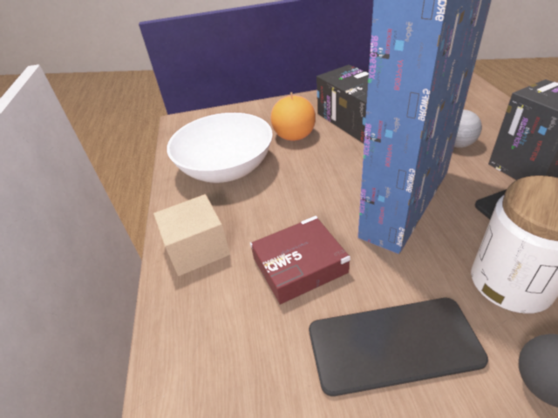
Of the phone @ x=394, y=347 and the box @ x=300, y=259, the shallower in depth is the phone.
Looking at the spot at pixel x=452, y=64 and the bowl @ x=221, y=146, the one further back is the bowl @ x=221, y=146.
From where the picture was taken, the spot at pixel x=331, y=367 is about 0.349 meters away.
The range from the camera to the spot at pixel x=352, y=364 is 0.349 meters.
Relative to the camera, the spot at pixel x=538, y=140 sits at a depth of 0.476 meters.
